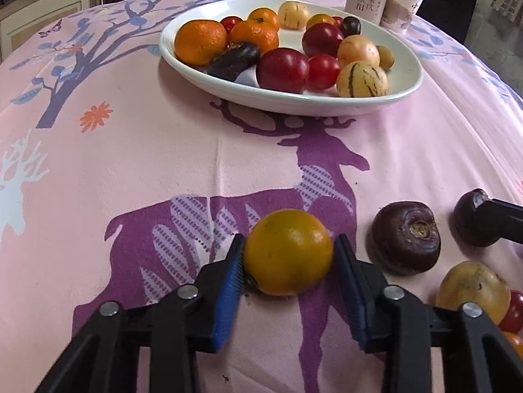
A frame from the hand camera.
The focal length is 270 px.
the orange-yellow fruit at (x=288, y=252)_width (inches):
1.5
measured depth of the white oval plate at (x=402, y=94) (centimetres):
17.6
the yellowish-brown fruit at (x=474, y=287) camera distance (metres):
0.094
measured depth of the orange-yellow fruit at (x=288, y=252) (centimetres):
10.1
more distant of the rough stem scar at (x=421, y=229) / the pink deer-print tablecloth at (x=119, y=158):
pink deer-print tablecloth
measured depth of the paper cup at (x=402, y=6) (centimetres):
35.4
